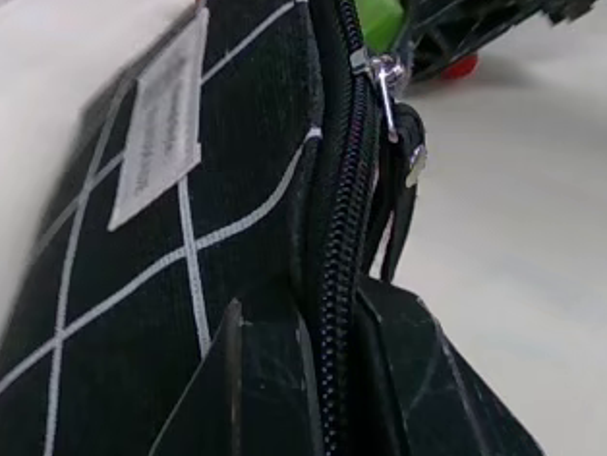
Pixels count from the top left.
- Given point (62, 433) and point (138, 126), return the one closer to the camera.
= point (62, 433)
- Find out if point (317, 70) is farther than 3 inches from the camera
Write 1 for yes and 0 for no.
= 1
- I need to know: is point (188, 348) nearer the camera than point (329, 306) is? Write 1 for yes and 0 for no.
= 0
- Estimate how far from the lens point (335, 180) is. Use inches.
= 3.9
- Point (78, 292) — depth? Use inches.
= 6.0
